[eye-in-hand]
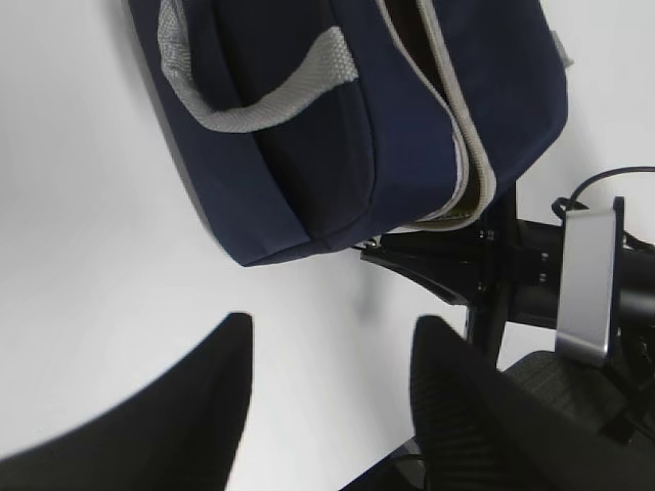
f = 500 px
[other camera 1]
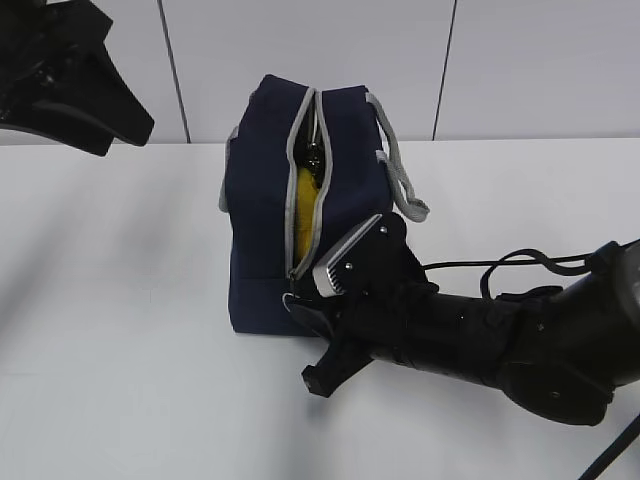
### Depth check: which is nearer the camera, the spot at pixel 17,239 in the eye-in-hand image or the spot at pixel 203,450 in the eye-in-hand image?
spot at pixel 203,450 in the eye-in-hand image

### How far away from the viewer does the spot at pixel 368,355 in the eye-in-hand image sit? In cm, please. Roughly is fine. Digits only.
41

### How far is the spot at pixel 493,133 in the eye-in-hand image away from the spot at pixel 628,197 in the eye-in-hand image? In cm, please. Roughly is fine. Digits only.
39

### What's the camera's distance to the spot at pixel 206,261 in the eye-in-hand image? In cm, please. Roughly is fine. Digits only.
37

